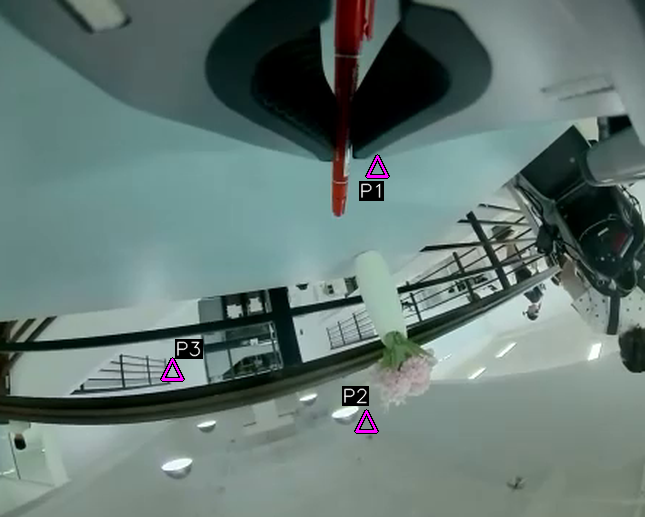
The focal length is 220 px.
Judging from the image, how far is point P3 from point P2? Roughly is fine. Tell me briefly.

It comes to 21 feet.

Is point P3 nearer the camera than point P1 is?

nope

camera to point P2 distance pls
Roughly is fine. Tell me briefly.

Roughly 14 feet.

